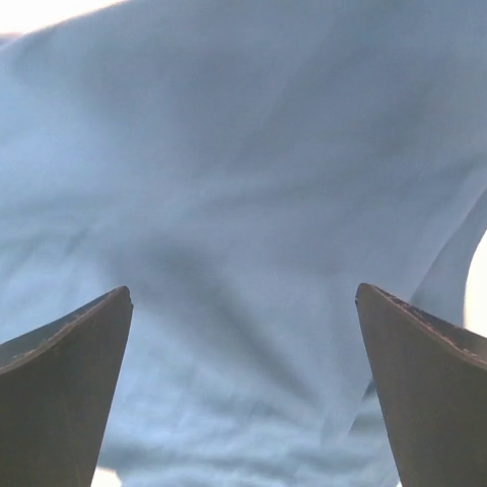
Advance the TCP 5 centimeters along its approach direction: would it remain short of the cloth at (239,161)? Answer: Yes
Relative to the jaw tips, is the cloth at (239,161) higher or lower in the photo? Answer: Higher
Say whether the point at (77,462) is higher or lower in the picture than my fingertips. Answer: Lower
